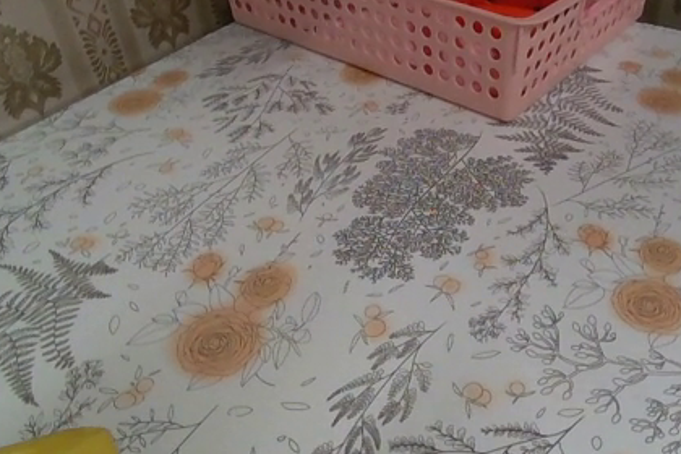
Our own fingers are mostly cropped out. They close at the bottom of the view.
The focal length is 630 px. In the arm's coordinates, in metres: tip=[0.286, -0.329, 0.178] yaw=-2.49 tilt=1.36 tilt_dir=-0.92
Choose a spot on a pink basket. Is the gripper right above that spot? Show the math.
Pink basket: at (433, 33)
Spot straight below the gripper: below the image
Error right in the image ≈ 0.003 m
Error up in the image ≈ 0.391 m
Image right, in the arm's axes = (cos(yaw), sin(yaw)) = (cos(-2.49), sin(-2.49)) = (-0.795, -0.606)
Image up, in the arm's axes = (-sin(yaw), cos(yaw)) = (0.606, -0.795)
Move = error right * image right + error up * image up = 0.003 * (-0.795, -0.606) + 0.391 * (0.606, -0.795) = (0.235, -0.313) m
New position = tip + move = (0.286, -0.329) + (0.235, -0.313) = (0.521, -0.642) m
Length of the move = sqrt(0.235^2 + (-0.313)^2) = 0.391 m
Lined up (within 0.02 m)? 0.391 >= 0.02, so no
